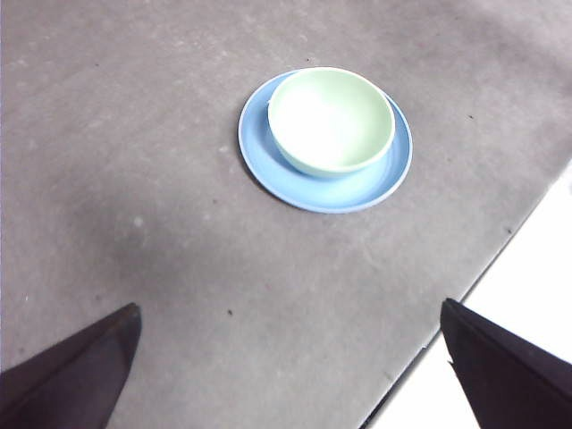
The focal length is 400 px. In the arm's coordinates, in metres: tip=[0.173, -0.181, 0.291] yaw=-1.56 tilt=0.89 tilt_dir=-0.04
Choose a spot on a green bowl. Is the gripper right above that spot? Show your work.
Green bowl: pixel (331, 118)
Spot straight below the gripper: (275, 404)
Gap right in the picture ≈ 0.062 m
Gap up in the picture ≈ 0.320 m
Picture right, in the arm's axes = (cos(yaw), sin(yaw)) = (cos(-1.56), sin(-1.56)) = (0.011, -1.000)
Picture up, in the arm's axes = (-sin(yaw), cos(yaw)) = (1.000, 0.011)
Move = gap right × picture right + gap up × picture up = 0.062 × (0.011, -1.000) + 0.320 × (1.000, 0.011) = (0.321, -0.058) m
New position = tip + move = (0.173, -0.181) + (0.321, -0.058) = (0.494, -0.239) m
Distance to move = √(0.321² + (-0.058)²) = 0.326 m
Lined up (within 0.02 m)? 0.326 ≥ 0.02, so no
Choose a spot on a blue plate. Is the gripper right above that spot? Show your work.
Blue plate: pixel (358, 191)
Spot straight below the gripper: (275, 404)
Gap right in the picture ≈ 0.089 m
Gap up in the picture ≈ 0.215 m
Picture right, in the arm's axes = (cos(yaw), sin(yaw)) = (cos(-1.56), sin(-1.56)) = (0.011, -1.000)
Picture up, in the arm's axes = (-sin(yaw), cos(yaw)) = (1.000, 0.011)
Move = gap right × picture right + gap up × picture up = 0.089 × (0.011, -1.000) + 0.215 × (1.000, 0.011) = (0.216, -0.087) m
New position = tip + move = (0.173, -0.181) + (0.216, -0.087) = (0.389, -0.268) m
Distance to move = √(0.216² + (-0.087)²) = 0.233 m
Lined up (within 0.02 m)? 0.233 ≥ 0.02, so no
